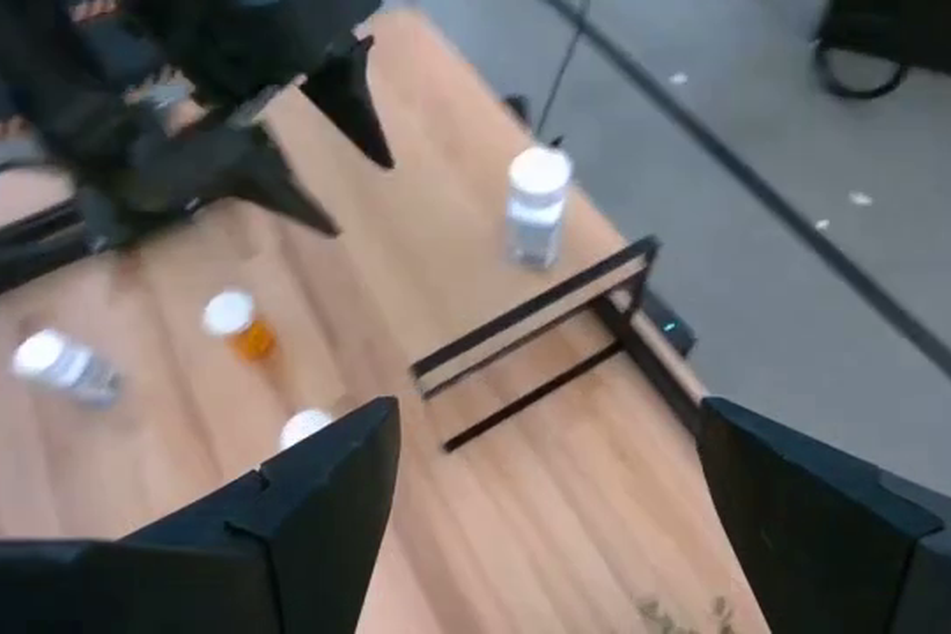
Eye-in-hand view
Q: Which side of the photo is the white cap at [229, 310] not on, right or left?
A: right
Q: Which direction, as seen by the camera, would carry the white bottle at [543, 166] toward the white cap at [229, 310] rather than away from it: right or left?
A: left
